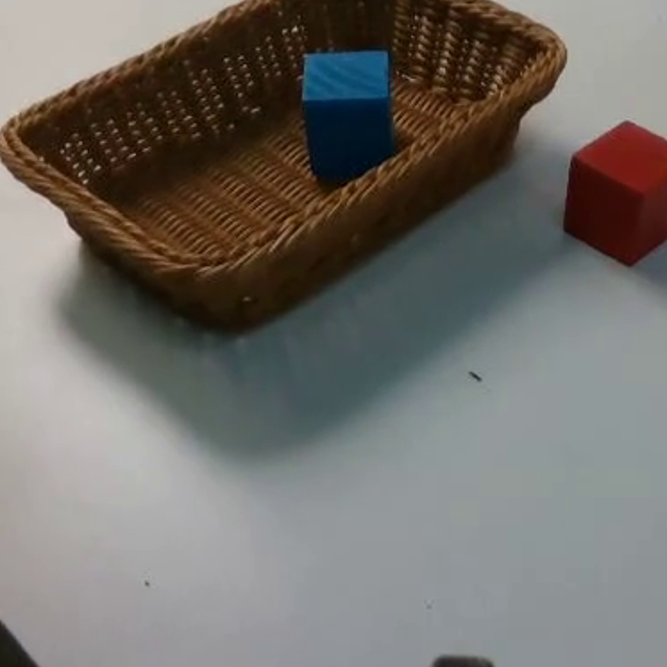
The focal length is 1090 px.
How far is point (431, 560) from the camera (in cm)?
47.4
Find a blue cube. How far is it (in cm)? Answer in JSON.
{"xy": [347, 108], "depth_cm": 61.3}
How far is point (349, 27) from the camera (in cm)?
72.8
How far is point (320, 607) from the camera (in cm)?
45.9
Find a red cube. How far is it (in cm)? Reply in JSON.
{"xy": [630, 179], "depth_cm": 57.6}
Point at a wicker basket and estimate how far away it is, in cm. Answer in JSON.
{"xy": [168, 156], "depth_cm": 66.7}
